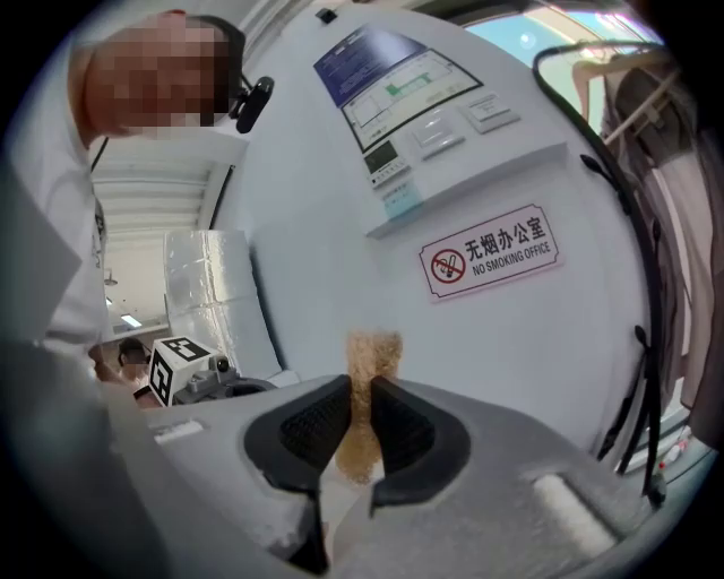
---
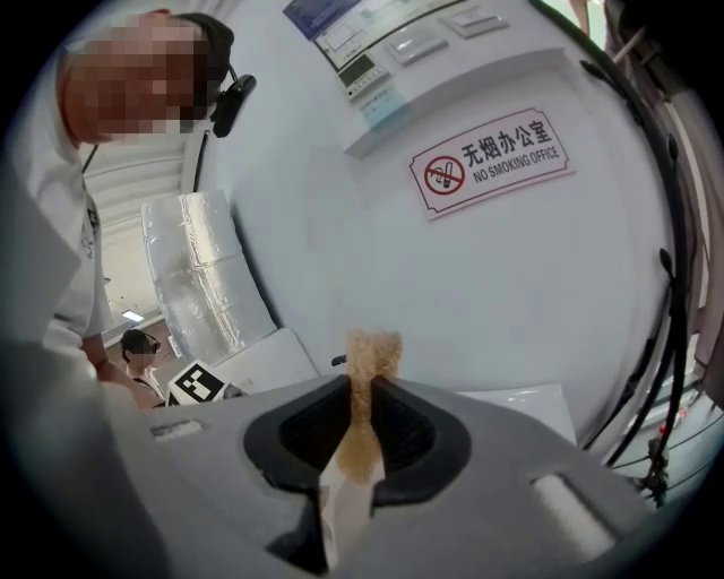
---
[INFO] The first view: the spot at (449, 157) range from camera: 23 centimeters
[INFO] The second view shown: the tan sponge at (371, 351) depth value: 11 centimeters
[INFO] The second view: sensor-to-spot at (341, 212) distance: 36 centimeters
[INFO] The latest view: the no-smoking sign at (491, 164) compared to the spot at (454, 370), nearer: The no-smoking sign at (491, 164)
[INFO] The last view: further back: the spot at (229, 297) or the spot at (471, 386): The spot at (229, 297)
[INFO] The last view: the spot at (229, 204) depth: 68 centimeters
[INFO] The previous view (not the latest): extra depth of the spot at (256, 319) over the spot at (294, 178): 12 centimeters
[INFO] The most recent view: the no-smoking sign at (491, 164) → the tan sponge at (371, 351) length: 31 centimeters
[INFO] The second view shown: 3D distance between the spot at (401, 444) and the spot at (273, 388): 60 centimeters
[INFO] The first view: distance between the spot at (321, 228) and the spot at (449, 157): 37 centimeters
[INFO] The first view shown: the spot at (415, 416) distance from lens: 6 centimeters
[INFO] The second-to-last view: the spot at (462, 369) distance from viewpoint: 30 centimeters
